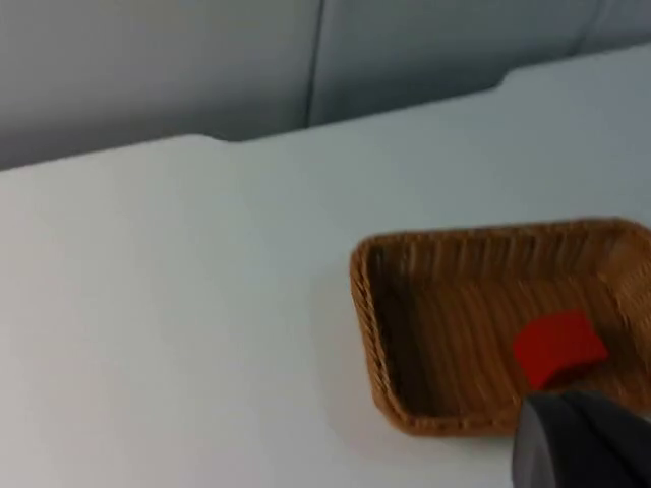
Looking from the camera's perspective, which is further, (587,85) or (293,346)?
(587,85)

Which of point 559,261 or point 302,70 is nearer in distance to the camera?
point 559,261

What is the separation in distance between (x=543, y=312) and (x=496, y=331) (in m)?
0.053

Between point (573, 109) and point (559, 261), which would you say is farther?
point (573, 109)

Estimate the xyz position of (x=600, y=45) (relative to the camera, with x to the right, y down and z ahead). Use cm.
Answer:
(38.6, -30.0, 89.7)

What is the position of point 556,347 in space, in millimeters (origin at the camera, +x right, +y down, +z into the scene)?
(187, 76, 516)

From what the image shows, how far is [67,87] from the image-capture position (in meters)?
0.672

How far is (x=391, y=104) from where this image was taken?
84.9 cm

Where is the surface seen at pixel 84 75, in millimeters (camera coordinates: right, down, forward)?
(-259, -190, 666)

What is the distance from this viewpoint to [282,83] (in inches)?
30.00

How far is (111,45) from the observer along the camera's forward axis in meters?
0.648

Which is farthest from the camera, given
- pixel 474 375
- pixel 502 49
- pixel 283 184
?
pixel 502 49

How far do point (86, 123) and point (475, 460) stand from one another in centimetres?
54.6

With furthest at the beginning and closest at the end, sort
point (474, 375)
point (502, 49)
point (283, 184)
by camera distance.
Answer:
point (502, 49)
point (283, 184)
point (474, 375)

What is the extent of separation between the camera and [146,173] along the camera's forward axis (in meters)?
0.667

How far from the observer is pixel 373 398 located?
1.594 feet

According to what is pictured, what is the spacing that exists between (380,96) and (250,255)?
34.0 centimetres

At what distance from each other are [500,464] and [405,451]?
77mm

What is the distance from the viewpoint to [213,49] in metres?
0.692

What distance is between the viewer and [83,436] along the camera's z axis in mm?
500

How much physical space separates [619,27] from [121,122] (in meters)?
0.687

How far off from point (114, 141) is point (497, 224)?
0.455 meters

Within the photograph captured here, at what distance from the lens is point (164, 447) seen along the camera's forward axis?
1.634 feet
